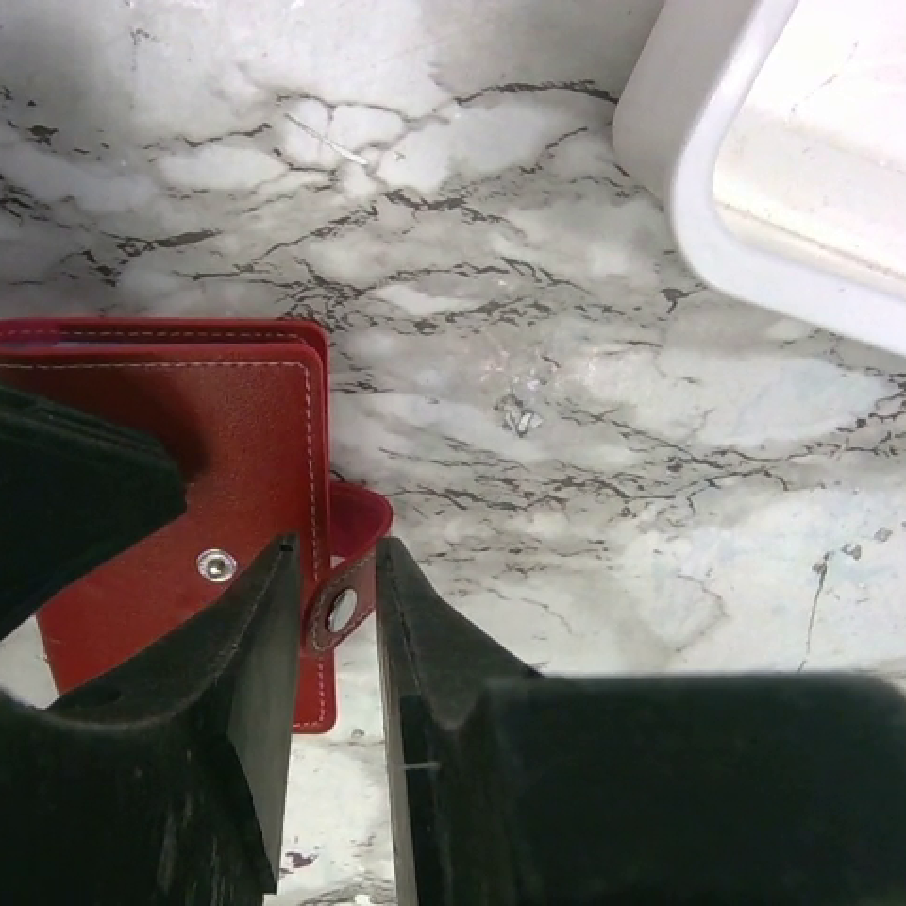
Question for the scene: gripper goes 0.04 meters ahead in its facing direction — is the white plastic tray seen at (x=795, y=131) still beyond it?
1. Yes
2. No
1. Yes
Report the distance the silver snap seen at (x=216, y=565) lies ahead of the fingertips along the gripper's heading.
0.007 meters.
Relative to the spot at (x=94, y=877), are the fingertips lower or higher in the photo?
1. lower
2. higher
2. higher
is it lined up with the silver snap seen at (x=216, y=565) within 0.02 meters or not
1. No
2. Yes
1. No
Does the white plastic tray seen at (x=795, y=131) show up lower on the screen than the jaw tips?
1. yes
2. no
2. no
